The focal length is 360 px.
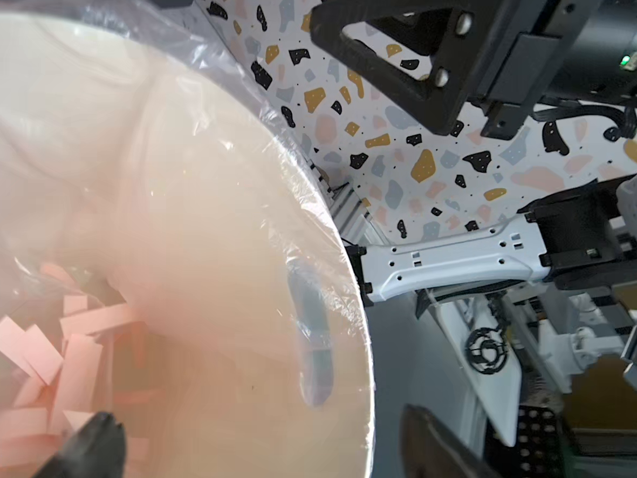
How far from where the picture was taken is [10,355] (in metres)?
0.234

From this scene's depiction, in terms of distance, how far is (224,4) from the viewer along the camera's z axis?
0.710 meters

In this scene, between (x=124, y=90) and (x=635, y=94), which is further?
(x=635, y=94)

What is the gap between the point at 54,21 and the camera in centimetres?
11.4

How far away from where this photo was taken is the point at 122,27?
0.423ft

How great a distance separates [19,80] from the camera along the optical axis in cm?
12.5

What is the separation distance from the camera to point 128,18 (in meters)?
0.129

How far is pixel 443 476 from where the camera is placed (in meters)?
0.079

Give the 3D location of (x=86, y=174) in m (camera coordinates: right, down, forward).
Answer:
(-0.132, -0.034, 0.186)

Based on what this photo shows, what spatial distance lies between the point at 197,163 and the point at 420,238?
0.678 m

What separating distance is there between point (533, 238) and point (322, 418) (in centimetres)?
32.1

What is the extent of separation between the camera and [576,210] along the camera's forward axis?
424 millimetres

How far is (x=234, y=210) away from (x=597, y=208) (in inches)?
15.23

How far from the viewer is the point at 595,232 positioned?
1.340ft

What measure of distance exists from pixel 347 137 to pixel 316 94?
0.102 metres

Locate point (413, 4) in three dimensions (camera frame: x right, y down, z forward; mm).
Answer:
(39, -93, 157)

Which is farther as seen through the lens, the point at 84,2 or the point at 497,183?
the point at 497,183

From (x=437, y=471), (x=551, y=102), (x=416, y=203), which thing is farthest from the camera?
(x=416, y=203)

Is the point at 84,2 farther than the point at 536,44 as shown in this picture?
No

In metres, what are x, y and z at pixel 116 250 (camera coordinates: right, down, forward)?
(-0.152, 0.008, 0.252)

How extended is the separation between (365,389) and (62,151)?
204mm

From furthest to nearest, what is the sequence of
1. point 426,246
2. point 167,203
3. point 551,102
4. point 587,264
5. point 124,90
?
1. point 426,246
2. point 587,264
3. point 167,203
4. point 551,102
5. point 124,90

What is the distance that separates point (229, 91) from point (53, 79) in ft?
0.244
